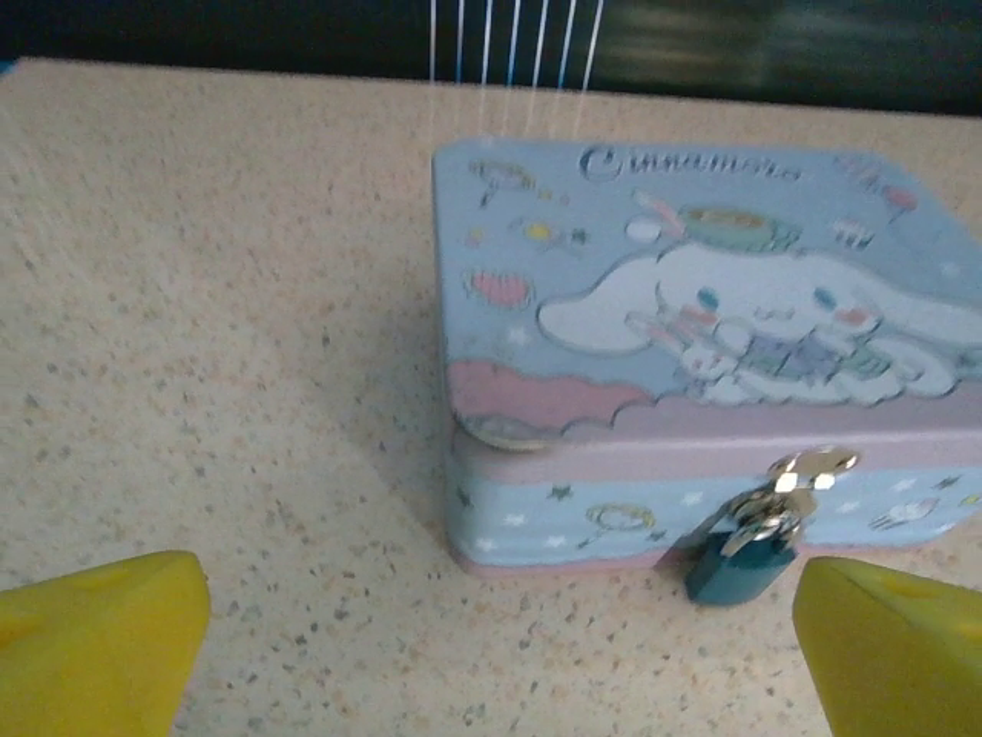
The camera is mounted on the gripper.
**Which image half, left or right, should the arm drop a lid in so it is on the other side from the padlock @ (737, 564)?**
left

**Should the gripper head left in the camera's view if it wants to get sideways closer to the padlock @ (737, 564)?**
no

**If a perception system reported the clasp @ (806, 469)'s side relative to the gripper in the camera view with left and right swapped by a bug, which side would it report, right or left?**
left

